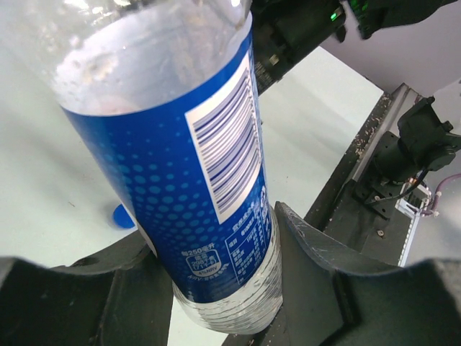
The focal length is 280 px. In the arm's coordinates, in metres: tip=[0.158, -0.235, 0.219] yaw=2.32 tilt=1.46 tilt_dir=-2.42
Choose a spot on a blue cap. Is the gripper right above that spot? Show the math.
Blue cap: at (120, 216)
Spot straight below the gripper: (182, 287)
Error right in the picture: about -0.082 m
Error up in the picture: about 0.075 m
Picture right, in the arm's axes = (cos(yaw), sin(yaw)) = (cos(2.32), sin(2.32)) = (-0.681, 0.732)
Picture up, in the arm's axes = (-sin(yaw), cos(yaw)) = (-0.732, -0.681)
Move = error right * picture right + error up * picture up = -0.082 * (-0.681, 0.732) + 0.075 * (-0.732, -0.681) = (0.001, -0.111) m
Target = tip + move = (0.158, -0.235) + (0.001, -0.111) = (0.159, -0.346) m
Length of the move = sqrt(0.001^2 + (-0.111)^2) = 0.111 m
Lined up (within 0.02 m)? 0.111 >= 0.02, so no
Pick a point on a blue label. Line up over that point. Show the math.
Blue label: at (181, 160)
Spot straight below the gripper: (182, 287)
Error right in the picture: about -0.031 m
Error up in the picture: about -0.029 m (measured parallel to the ground, though from here the point appears above the landing spot)
Picture right, in the arm's axes = (cos(yaw), sin(yaw)) = (cos(2.32), sin(2.32)) = (-0.681, 0.732)
Picture up, in the arm's axes = (-sin(yaw), cos(yaw)) = (-0.732, -0.681)
Move = error right * picture right + error up * picture up = -0.031 * (-0.681, 0.732) + (-0.029) * (-0.732, -0.681) = (0.042, -0.003) m
Target = tip + move = (0.158, -0.235) + (0.042, -0.003) = (0.200, -0.238) m
Length of the move = sqrt(0.042^2 + (-0.003)^2) = 0.042 m
Lined up before the move (within 0.02 m)? 0.042 >= 0.02, so no
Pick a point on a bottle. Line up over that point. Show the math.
Bottle: at (149, 77)
Spot straight below the gripper: (182, 287)
Error right in the picture: about -0.040 m
Error up in the picture: about -0.020 m (measured parallel to the ground, though from here the point appears above the landing spot)
Picture right, in the arm's axes = (cos(yaw), sin(yaw)) = (cos(2.32), sin(2.32)) = (-0.681, 0.732)
Picture up, in the arm's axes = (-sin(yaw), cos(yaw)) = (-0.732, -0.681)
Move = error right * picture right + error up * picture up = -0.040 * (-0.681, 0.732) + (-0.020) * (-0.732, -0.681) = (0.042, -0.016) m
Target = tip + move = (0.158, -0.235) + (0.042, -0.016) = (0.200, -0.251) m
Length of the move = sqrt(0.042^2 + (-0.016)^2) = 0.045 m
Lined up before the move (within 0.02 m)? 0.045 >= 0.02, so no
